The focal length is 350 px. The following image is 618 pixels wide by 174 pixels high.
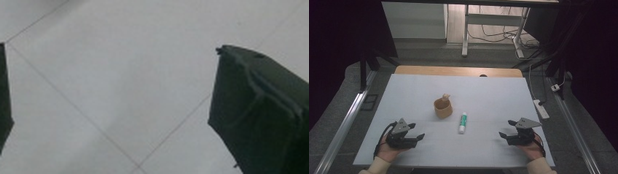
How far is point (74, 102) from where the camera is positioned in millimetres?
160

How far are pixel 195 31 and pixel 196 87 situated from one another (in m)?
0.04

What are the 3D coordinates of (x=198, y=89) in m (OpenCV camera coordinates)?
(0.020, 0.001, 0.176)

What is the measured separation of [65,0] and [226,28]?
89mm

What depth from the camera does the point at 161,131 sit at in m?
0.16

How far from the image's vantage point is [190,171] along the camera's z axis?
0.15 meters

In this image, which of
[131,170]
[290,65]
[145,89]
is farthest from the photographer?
[290,65]

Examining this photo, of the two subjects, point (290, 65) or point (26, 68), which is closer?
point (26, 68)

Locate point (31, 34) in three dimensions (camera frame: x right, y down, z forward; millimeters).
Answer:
(-65, -28, 177)

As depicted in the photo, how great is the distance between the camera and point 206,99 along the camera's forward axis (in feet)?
0.57

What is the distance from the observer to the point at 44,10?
187 millimetres

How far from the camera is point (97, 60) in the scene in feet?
0.57

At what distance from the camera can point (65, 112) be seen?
0.16 meters

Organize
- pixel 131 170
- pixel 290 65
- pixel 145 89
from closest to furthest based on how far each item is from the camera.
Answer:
1. pixel 131 170
2. pixel 145 89
3. pixel 290 65

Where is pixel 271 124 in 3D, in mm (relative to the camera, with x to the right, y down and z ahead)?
(27, 9, 90)

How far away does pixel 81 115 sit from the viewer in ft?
0.52

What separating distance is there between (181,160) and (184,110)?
0.98 inches

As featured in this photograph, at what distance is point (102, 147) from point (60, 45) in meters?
0.06

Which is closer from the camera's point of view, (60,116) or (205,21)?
(60,116)

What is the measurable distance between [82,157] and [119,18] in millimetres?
82

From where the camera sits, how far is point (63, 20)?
7.30 inches

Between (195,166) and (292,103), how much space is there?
0.08m
